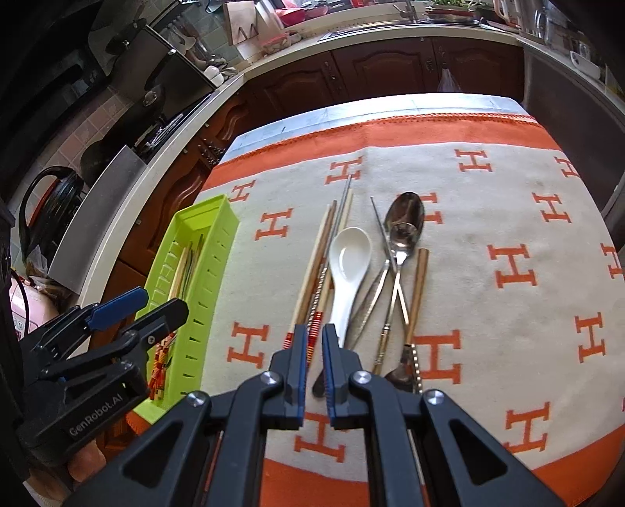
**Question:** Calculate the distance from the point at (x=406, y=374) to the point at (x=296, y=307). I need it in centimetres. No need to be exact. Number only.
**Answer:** 12

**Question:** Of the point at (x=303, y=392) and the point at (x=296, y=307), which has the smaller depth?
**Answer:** point at (x=303, y=392)

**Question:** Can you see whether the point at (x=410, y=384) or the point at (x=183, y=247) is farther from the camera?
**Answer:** point at (x=183, y=247)

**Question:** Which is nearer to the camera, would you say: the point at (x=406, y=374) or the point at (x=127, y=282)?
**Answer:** point at (x=406, y=374)

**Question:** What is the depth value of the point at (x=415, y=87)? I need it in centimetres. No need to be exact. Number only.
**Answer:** 63

